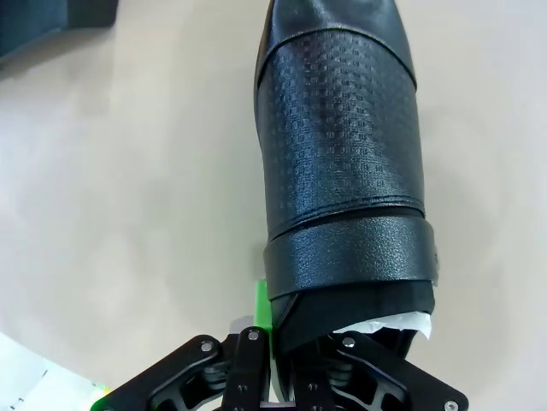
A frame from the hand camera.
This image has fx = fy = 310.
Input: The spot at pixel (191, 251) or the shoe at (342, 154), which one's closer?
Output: Looks like the shoe at (342, 154).
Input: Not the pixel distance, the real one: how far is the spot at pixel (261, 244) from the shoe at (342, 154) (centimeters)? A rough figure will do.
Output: It comes to 14cm.
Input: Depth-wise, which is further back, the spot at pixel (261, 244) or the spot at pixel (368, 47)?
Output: The spot at pixel (261, 244) lies farther out.
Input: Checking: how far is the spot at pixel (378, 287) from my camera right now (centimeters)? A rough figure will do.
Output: Estimated at 9cm.
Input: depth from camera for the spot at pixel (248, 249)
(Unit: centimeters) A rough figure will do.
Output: That's 23cm.
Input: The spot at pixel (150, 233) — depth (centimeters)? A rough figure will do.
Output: Maybe 25cm.
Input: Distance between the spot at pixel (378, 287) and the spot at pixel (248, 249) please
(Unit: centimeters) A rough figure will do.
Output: 15cm
